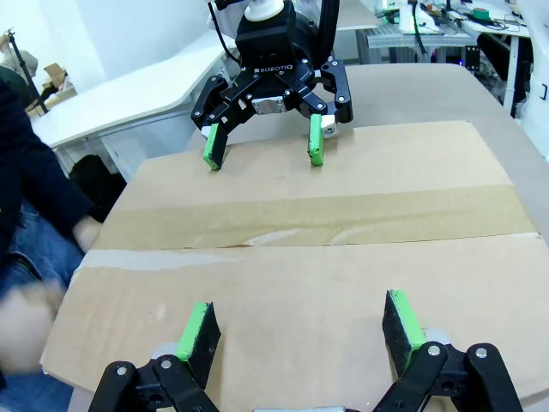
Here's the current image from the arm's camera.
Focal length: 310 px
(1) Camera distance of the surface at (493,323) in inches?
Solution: 4.8 in
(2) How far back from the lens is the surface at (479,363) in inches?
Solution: 2.8 in
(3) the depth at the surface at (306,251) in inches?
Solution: 7.2 in
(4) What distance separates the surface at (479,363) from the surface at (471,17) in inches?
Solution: 64.4 in
